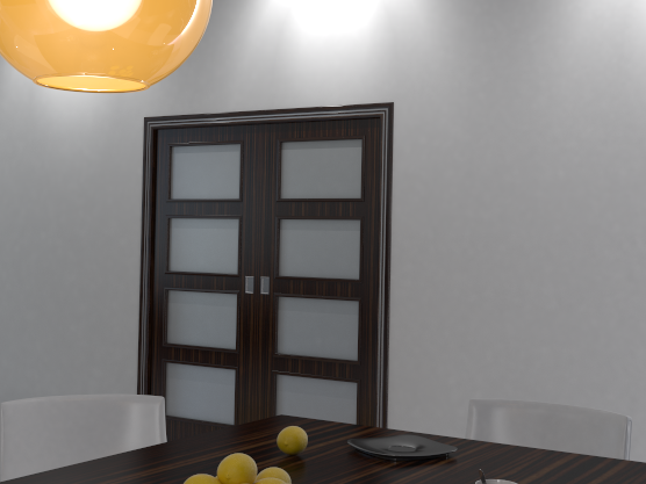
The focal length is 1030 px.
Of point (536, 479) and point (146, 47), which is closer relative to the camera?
point (146, 47)

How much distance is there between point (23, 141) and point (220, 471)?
558 cm

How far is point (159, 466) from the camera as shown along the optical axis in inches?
91.5

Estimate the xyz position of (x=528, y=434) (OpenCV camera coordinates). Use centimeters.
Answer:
(64, 60, 329)

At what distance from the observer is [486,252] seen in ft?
17.5

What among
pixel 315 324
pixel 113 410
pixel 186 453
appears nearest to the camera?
pixel 186 453

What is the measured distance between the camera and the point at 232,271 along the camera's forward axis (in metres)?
6.17

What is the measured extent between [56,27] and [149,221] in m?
5.11

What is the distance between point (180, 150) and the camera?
6.39 meters

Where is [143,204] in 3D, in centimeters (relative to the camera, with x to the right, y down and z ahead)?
(-114, -24, 647)

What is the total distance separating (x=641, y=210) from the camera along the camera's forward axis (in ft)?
16.2

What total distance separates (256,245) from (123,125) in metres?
1.28

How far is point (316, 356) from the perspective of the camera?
587 centimetres

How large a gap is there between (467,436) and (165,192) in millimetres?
3546

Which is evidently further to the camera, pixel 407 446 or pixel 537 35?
pixel 537 35

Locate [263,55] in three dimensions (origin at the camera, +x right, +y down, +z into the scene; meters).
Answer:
(-0.35, -1.10, 6.03)

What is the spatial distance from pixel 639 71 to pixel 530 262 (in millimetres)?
1060

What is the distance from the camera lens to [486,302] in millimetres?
5318

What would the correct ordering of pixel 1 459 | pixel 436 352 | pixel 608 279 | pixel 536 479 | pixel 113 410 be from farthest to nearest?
1. pixel 436 352
2. pixel 608 279
3. pixel 113 410
4. pixel 1 459
5. pixel 536 479

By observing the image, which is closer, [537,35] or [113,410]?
[113,410]

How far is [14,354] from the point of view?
7.06 meters

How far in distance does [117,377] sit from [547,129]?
10.4 ft

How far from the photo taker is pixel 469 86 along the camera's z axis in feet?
17.6
